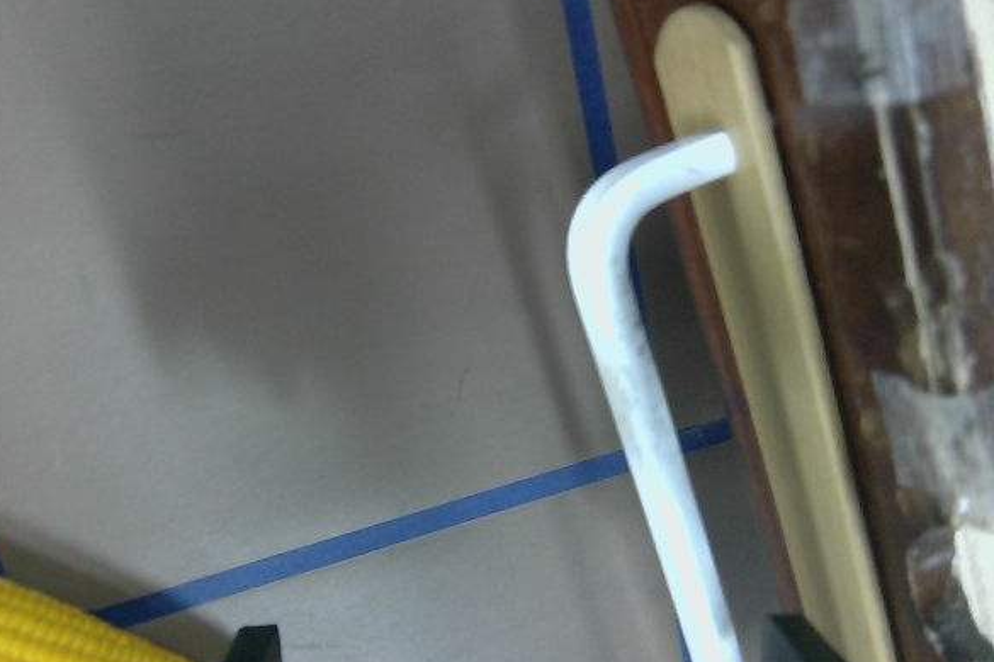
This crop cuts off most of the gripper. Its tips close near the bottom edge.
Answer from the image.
the white handle sideways correction	36 mm to the right.
forward reach from the gripper tips to the white handle	27 mm.
